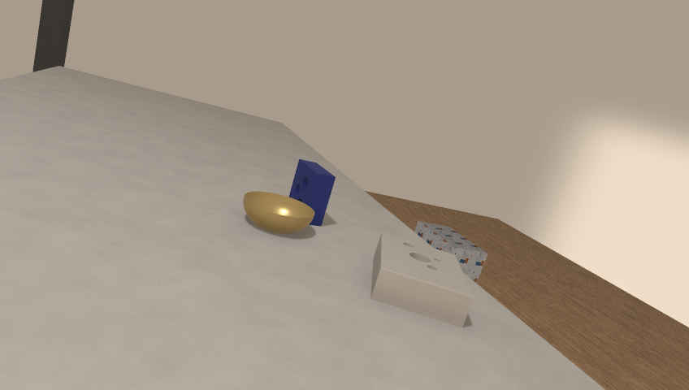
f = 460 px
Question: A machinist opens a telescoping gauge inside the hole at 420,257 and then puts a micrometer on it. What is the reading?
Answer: 33 millimeters

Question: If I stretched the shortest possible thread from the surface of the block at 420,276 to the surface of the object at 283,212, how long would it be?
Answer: 115 millimeters

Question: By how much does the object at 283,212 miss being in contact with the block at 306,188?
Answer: 8 millimeters

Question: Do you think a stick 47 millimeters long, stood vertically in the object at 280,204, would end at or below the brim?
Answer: No

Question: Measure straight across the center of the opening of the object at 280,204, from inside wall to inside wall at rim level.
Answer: 118 millimeters

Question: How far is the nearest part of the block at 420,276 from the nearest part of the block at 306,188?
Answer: 128 millimeters

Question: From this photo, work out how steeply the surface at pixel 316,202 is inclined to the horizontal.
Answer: 90 deg

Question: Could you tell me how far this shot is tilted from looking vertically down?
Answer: 77 deg

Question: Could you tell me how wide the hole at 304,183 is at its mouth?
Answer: 28 millimeters

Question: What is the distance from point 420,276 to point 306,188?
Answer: 310 millimeters

